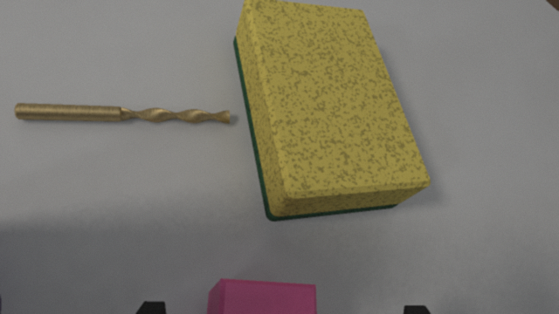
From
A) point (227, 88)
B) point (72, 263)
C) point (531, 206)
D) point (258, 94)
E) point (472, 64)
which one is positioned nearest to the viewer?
point (72, 263)

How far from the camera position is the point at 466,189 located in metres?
0.207

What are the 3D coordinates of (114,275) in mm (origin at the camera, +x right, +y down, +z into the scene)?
(-60, 43, 136)

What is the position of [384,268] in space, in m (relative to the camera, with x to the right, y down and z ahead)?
(0.048, 0.051, 0.170)

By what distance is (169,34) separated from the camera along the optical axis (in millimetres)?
195

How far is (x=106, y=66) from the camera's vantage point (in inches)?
6.88

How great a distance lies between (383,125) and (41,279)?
0.146 metres

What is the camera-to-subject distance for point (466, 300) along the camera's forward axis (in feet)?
0.573

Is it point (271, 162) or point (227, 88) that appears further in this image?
point (227, 88)

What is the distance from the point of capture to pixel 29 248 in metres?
0.132

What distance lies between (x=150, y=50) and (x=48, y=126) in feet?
0.201

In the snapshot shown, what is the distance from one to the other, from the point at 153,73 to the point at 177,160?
0.048 m

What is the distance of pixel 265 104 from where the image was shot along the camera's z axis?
0.156 meters

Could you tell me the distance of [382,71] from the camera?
183 mm

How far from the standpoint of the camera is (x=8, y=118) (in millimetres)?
150

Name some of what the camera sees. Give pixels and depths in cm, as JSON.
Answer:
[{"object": "sponge", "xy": [322, 112], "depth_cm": 16.0}]

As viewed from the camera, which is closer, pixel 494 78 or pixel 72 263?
pixel 72 263
